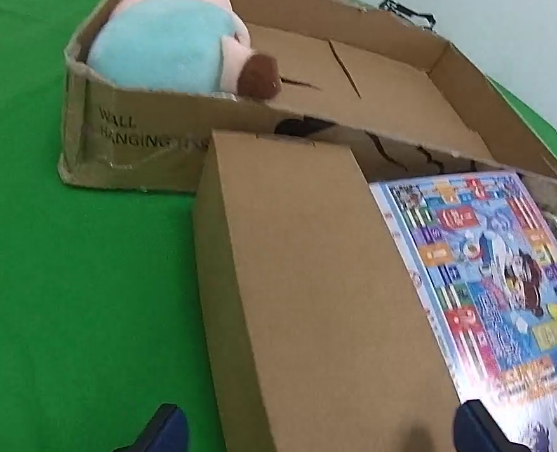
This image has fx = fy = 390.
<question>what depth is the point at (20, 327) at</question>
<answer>16.3 cm</answer>
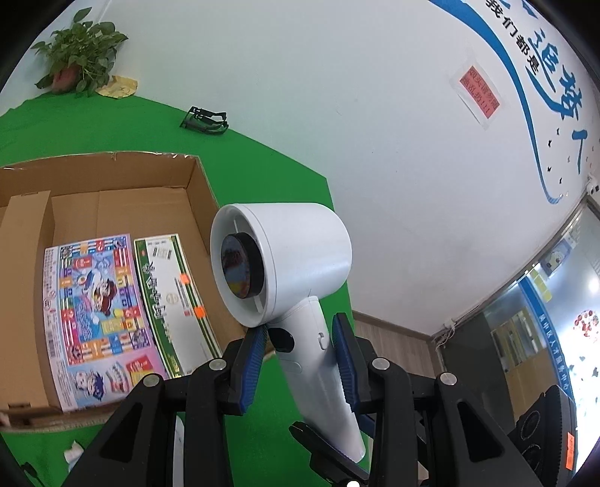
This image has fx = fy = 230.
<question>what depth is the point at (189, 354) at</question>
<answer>21.7 cm</answer>
